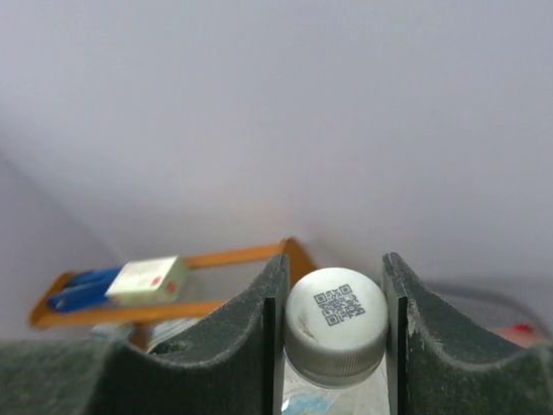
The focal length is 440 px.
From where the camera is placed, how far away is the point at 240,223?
2.007 ft

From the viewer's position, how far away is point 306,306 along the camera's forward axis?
0.125m

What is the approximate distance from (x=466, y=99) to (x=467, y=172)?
0.080 metres

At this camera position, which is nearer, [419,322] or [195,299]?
[419,322]

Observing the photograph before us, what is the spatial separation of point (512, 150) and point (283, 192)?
10.34 inches

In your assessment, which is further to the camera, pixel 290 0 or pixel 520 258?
pixel 520 258

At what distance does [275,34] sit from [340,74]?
0.204 ft

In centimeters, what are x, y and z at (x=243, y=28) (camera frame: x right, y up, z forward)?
(-2.6, 15.1, 37.9)

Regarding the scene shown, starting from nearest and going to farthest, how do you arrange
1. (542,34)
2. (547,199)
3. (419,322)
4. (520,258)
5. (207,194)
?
1. (419,322)
2. (542,34)
3. (547,199)
4. (520,258)
5. (207,194)

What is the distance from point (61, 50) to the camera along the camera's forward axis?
0.510 metres

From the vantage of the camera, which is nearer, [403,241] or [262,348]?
[262,348]

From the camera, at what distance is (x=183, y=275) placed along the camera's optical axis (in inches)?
24.92

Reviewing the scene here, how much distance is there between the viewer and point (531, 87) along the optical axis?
0.986ft

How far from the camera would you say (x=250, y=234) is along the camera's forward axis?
0.623m

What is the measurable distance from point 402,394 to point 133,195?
0.622 m

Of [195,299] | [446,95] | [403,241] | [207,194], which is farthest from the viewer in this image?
[195,299]

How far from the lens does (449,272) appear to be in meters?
0.514

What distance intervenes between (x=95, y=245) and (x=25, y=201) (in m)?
0.140

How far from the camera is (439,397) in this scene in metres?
0.063

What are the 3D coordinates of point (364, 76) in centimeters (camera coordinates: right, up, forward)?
(7.4, 10.9, 35.8)

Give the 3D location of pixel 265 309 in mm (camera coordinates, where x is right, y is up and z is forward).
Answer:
(-2, -23, 99)

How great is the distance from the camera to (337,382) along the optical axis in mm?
119

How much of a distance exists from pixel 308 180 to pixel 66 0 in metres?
0.292
